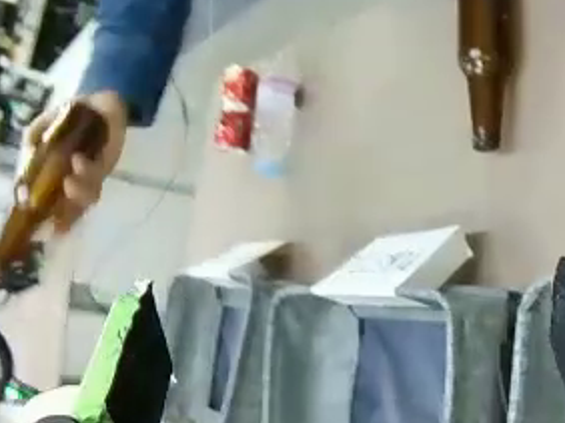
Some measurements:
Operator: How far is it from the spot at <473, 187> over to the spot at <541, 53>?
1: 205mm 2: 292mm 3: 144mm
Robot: 3: 144mm
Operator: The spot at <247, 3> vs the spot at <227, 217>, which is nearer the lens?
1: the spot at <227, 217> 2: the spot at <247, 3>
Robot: 1: the spot at <227, 217>
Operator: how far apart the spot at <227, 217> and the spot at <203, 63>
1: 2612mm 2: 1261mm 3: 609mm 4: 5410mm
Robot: 1: 2612mm
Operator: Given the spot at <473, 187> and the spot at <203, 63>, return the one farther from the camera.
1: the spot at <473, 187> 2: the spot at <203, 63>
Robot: 2: the spot at <203, 63>
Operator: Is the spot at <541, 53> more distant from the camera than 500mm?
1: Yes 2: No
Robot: 1: Yes
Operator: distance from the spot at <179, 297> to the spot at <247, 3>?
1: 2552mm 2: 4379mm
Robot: 1: 2552mm
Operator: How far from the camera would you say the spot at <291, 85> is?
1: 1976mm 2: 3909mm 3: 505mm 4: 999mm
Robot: 4: 999mm
